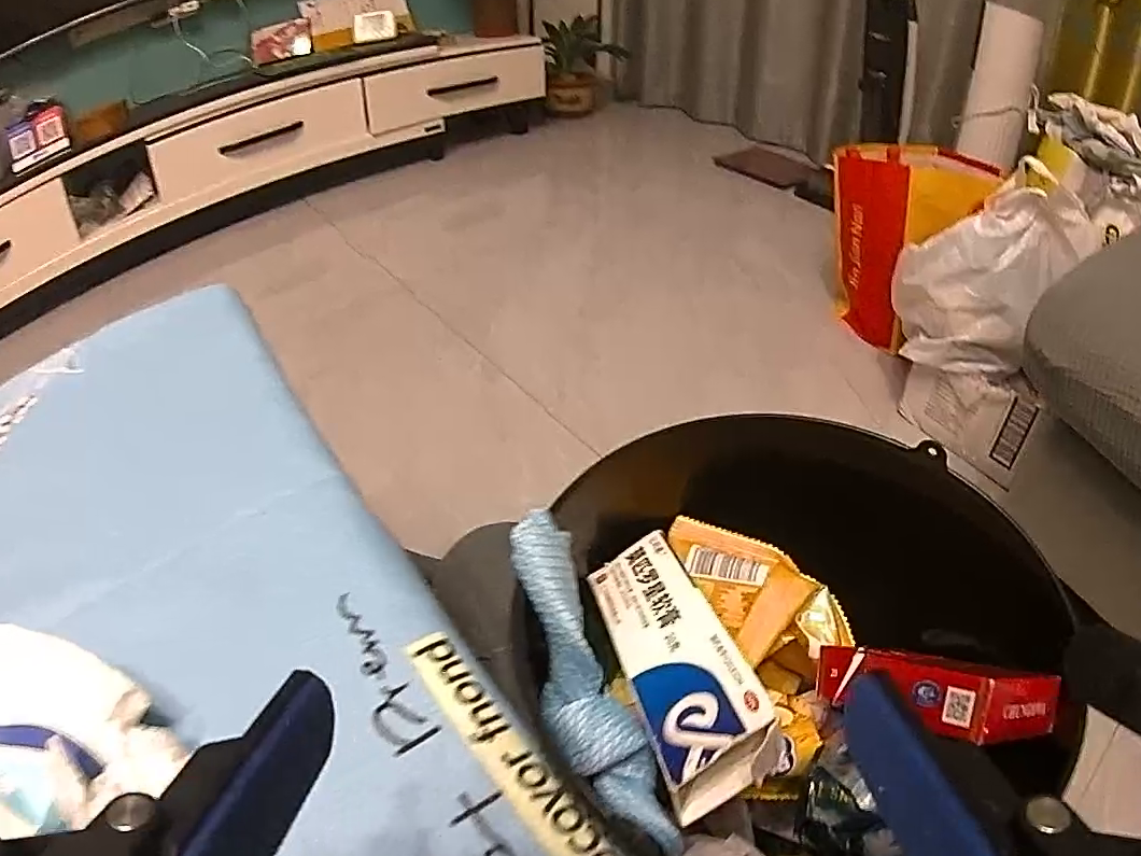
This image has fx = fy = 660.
1. Which is closer to where the photo was taken from, the white box seen at (x=706, y=709) or the black bin?
The white box
2. Can the hand, opened 1.8 cm, get around the white box seen at (x=706, y=709)? Write 1 for yes and 0 for no.
0
3. distance from the black bin seen at (x=927, y=567) to the red box seen at (x=975, y=704)? Answer in cm.
11.4 cm
